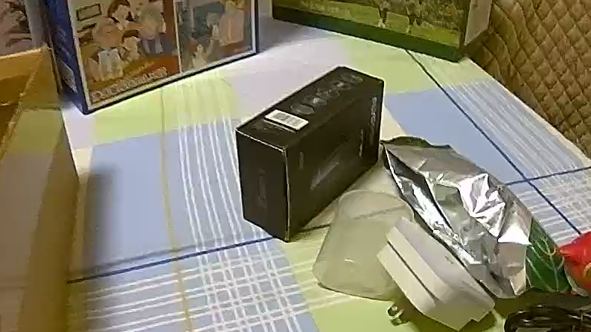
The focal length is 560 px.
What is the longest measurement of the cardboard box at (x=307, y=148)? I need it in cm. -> ~14.2 centimetres
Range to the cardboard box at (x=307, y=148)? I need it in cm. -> ~36.9 centimetres
